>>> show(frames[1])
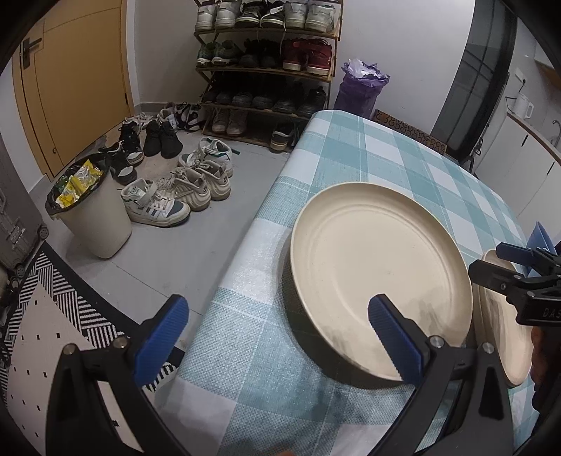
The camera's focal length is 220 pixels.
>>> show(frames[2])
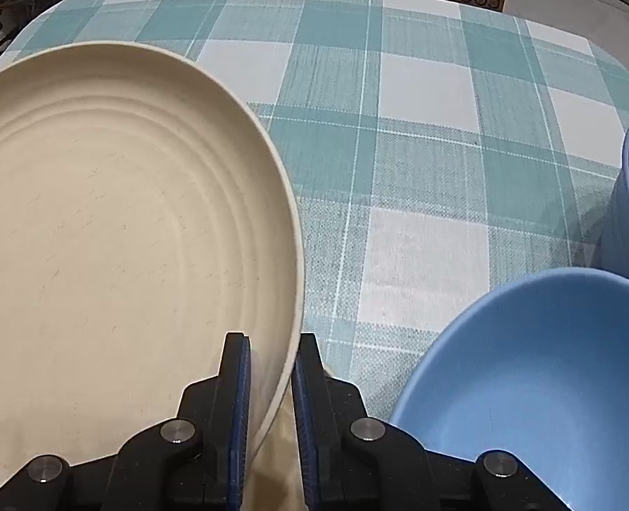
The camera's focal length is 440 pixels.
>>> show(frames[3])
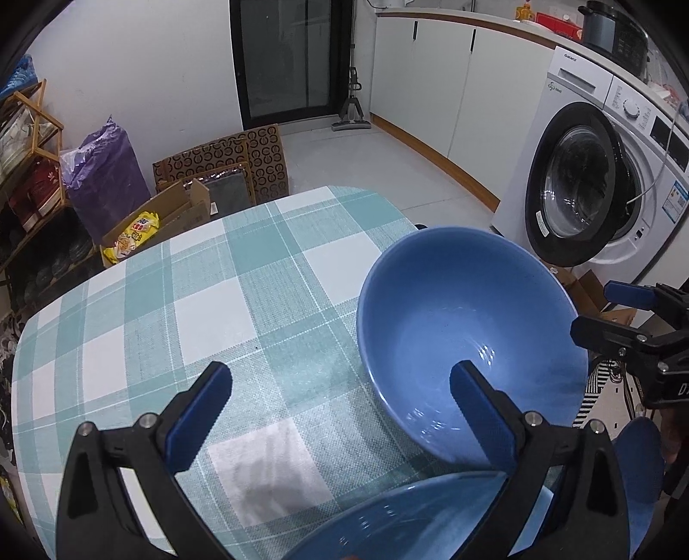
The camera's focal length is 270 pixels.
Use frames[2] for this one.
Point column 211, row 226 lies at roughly 15 cm from the camera.
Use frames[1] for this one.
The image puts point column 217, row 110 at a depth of 108 cm.
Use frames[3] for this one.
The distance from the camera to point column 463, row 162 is 110 cm.
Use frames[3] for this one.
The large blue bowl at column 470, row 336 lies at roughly 21 cm from the camera.
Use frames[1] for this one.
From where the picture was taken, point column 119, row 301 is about 51 cm away.
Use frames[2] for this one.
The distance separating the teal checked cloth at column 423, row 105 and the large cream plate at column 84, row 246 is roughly 25 cm.
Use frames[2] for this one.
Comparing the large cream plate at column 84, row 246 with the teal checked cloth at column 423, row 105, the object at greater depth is the teal checked cloth.
